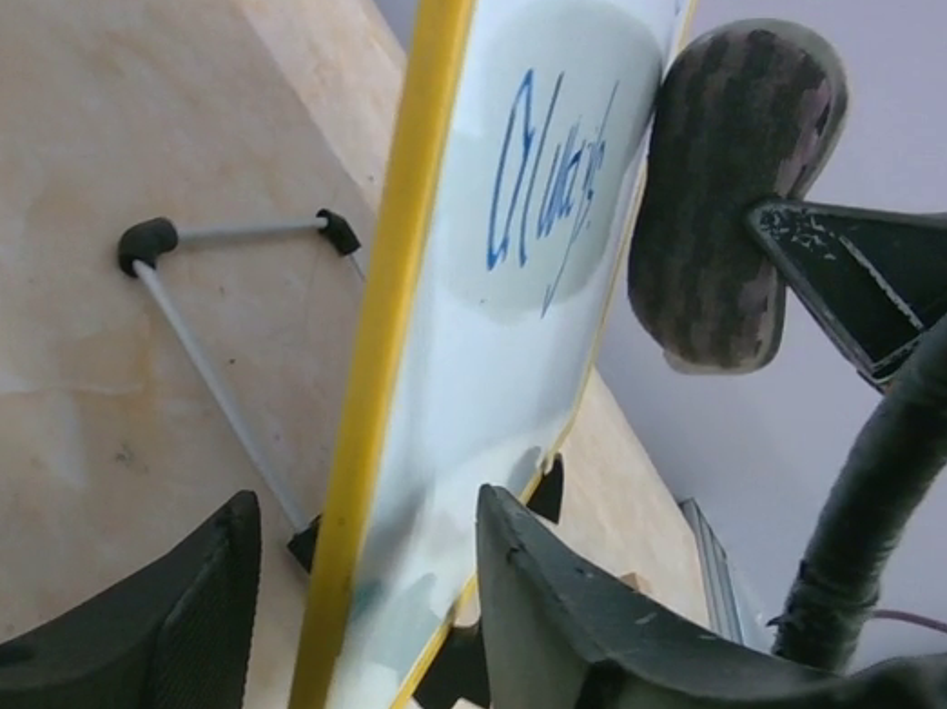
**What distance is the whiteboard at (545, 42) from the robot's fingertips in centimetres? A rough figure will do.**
9

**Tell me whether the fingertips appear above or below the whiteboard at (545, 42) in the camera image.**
below

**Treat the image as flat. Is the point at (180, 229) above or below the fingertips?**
above

